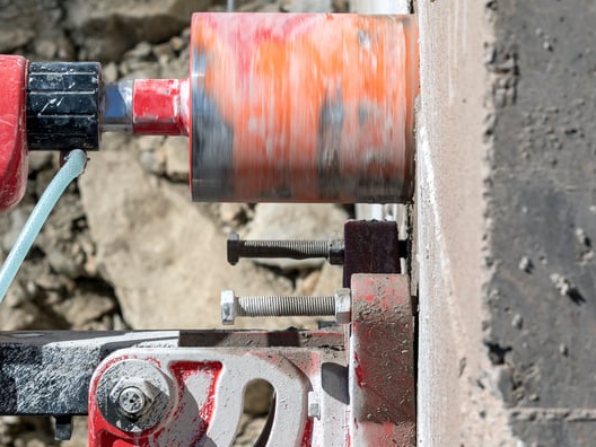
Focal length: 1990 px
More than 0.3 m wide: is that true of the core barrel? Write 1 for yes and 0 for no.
0
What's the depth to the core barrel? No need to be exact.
1.5 m.
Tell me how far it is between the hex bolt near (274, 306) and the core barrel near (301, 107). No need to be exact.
0.2 m.
